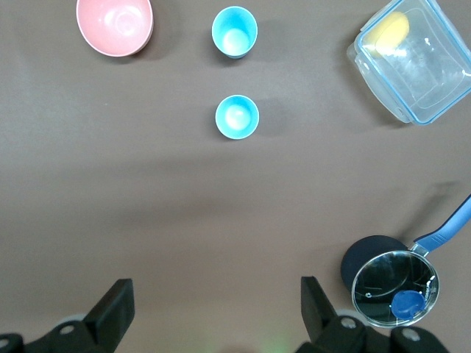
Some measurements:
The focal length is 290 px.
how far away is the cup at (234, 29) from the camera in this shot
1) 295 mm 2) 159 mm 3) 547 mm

3)

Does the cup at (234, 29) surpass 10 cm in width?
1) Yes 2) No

2)

